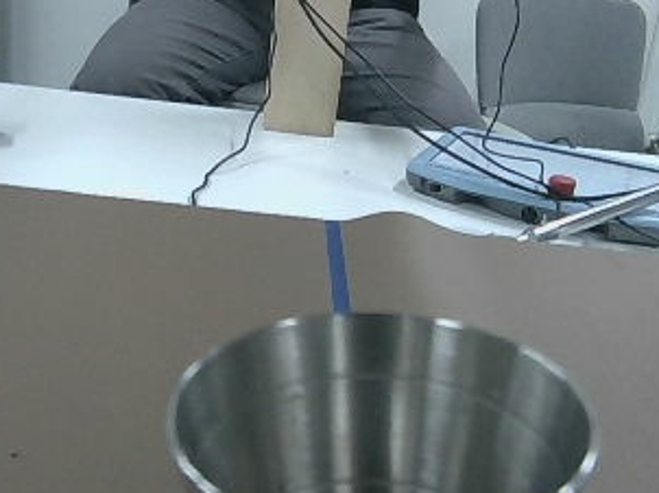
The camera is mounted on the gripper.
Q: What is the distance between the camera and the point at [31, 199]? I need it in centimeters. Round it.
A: 69
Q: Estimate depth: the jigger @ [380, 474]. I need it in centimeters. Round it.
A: 22
